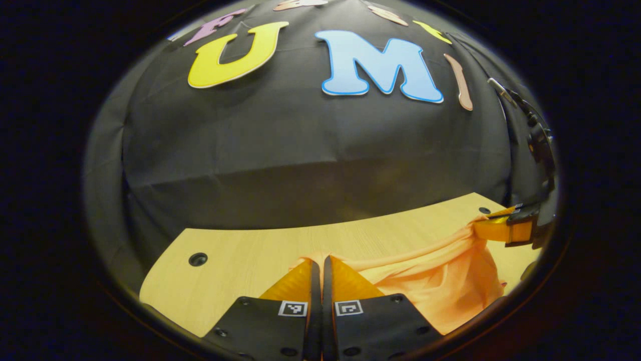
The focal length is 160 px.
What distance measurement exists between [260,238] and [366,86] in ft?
1.670

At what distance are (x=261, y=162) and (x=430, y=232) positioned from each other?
1.501 feet

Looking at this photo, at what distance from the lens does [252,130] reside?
0.331 metres

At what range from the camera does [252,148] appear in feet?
1.125

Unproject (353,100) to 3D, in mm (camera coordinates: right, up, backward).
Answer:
(77, 229, -326)

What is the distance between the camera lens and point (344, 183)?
15.35 inches

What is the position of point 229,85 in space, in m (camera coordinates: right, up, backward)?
(-0.235, 0.289, -0.286)

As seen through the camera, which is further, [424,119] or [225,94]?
[424,119]

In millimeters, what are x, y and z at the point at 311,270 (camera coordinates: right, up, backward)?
(-8, -82, -118)

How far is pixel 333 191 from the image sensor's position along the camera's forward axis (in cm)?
39.3

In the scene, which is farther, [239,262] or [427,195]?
[427,195]

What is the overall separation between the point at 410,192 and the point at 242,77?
58.9 cm

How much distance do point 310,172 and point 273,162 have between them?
93 mm

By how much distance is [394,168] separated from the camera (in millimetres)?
391

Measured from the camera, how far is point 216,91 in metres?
0.285

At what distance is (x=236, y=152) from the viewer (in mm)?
342

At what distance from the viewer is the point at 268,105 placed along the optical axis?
12.55 inches

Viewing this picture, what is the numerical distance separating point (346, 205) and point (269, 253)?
0.764ft

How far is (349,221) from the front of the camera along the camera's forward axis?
0.425m

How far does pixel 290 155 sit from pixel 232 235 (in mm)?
287

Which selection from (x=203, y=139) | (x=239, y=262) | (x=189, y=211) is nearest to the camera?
(x=239, y=262)

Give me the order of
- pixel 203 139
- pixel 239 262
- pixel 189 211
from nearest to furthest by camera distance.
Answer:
pixel 239 262 → pixel 203 139 → pixel 189 211
